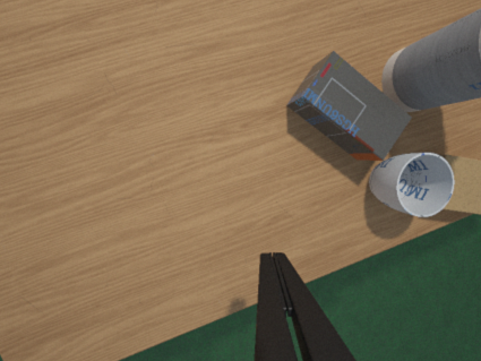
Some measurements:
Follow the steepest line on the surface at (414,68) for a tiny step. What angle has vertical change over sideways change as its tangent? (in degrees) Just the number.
90

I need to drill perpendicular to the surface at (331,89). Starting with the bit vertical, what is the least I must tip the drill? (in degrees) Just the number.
0

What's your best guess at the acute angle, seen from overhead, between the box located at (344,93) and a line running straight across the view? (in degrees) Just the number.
35

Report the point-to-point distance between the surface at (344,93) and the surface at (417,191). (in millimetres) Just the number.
143

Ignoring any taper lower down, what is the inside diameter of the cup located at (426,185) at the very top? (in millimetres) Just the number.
57

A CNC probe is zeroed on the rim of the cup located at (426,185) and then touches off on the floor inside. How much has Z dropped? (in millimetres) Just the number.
41

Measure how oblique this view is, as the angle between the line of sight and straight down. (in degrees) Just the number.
12

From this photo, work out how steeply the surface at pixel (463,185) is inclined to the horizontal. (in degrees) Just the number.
0

